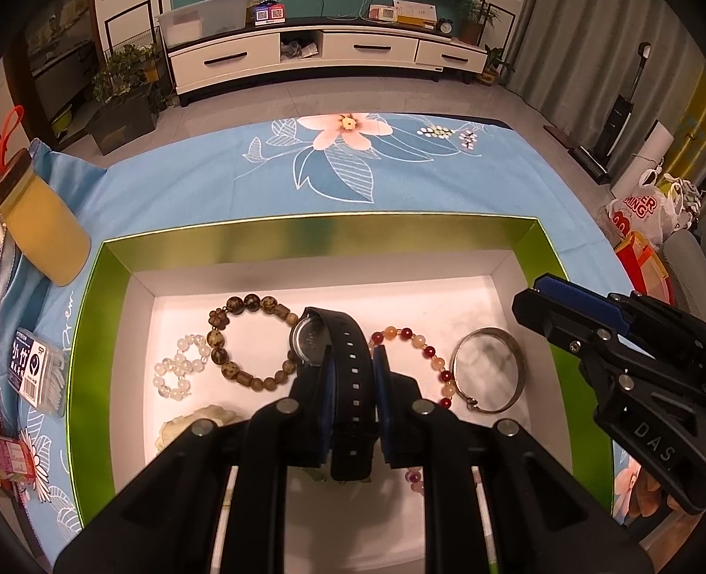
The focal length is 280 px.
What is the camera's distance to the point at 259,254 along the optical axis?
0.149 meters

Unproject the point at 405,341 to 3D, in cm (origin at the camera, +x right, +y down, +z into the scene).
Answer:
(3.4, 3.6, 17.9)

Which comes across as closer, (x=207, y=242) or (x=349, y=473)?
(x=349, y=473)

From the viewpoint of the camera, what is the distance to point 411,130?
12.19 inches

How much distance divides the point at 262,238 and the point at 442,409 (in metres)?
0.115

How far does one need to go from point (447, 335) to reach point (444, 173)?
18.2cm

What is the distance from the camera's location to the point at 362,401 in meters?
0.099

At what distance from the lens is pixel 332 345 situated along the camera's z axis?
11.8 centimetres

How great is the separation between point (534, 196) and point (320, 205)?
0.259 meters

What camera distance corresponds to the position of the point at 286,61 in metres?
1.146

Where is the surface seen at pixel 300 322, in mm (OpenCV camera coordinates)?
(-31, 21, 160)

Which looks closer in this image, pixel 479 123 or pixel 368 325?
pixel 368 325

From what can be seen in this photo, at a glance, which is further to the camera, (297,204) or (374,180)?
(374,180)

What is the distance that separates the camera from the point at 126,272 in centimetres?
13.7

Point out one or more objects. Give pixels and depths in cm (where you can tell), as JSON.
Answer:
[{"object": "jar", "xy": [39, 235]}, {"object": "bangle", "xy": [489, 370]}, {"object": "watch", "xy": [339, 357], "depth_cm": 11.2}, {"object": "box", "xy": [95, 312]}]

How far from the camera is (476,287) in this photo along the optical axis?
203 millimetres

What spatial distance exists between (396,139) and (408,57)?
1620 millimetres

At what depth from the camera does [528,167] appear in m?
0.310
